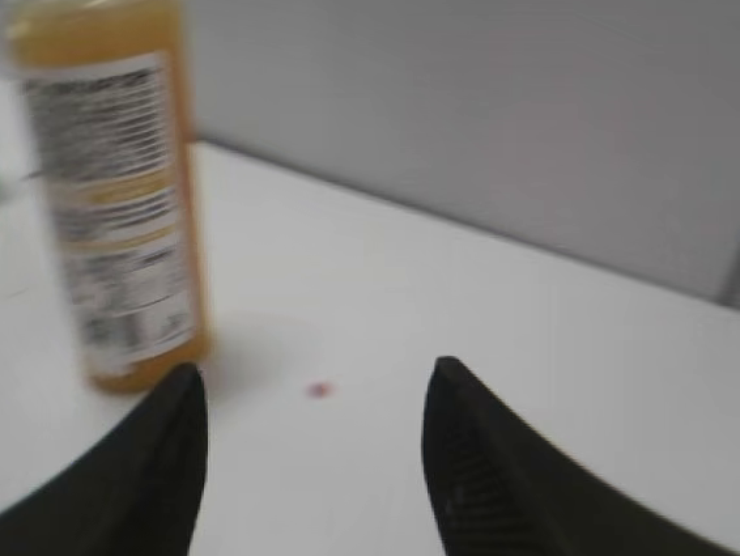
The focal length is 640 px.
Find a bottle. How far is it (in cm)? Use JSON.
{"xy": [100, 56], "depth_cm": 18.2}
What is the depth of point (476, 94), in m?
0.290
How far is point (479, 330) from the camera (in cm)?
25.4
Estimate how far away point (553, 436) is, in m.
0.206
